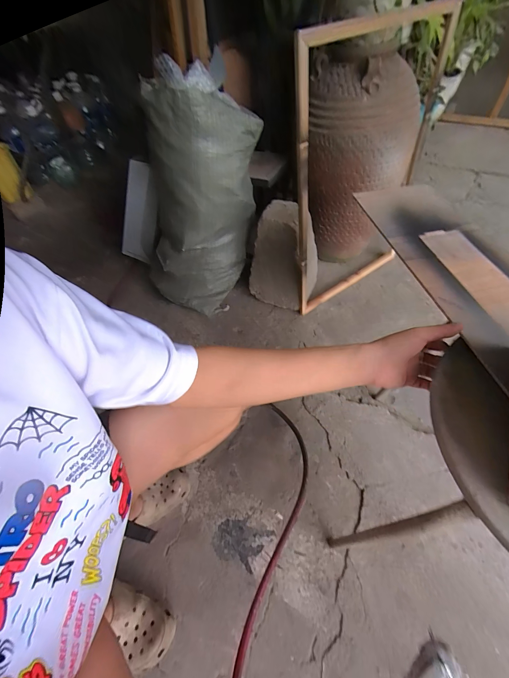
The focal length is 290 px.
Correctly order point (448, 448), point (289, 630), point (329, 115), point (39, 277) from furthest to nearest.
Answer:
point (329, 115) > point (289, 630) > point (448, 448) > point (39, 277)

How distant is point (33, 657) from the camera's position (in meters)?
0.279

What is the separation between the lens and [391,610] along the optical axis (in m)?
0.567

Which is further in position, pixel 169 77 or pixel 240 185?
pixel 240 185

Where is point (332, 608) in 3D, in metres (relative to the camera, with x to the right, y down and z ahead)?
(0.154, 0.531, 0.576)

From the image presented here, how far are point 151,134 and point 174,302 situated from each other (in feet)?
1.684

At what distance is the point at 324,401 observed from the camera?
824 mm

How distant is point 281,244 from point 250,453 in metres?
0.596

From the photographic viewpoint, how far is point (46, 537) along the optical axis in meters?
0.296

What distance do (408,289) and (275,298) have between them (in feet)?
1.593

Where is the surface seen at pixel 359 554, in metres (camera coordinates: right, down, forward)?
(0.225, 0.464, 0.628)

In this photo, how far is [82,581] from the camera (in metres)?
0.345

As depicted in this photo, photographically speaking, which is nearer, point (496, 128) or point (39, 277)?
point (39, 277)

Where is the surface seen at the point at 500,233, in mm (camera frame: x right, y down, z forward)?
(1048, -451, 1245)

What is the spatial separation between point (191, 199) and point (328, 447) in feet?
2.510

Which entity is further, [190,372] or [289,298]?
[289,298]

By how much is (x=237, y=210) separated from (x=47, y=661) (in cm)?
93.9

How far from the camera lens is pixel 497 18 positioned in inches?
51.46

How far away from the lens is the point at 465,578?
0.583 meters

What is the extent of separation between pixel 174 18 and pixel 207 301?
0.894 meters

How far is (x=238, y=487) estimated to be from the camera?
712mm

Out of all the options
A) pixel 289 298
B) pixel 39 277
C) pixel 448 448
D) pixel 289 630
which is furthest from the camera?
pixel 289 298

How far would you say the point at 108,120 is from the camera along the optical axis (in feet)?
6.264
